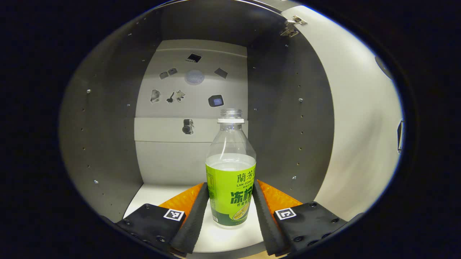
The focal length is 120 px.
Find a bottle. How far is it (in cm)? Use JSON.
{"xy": [231, 157], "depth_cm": 11.5}
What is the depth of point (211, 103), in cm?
33.7
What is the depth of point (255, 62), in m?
0.31
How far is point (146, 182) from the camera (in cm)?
26.9
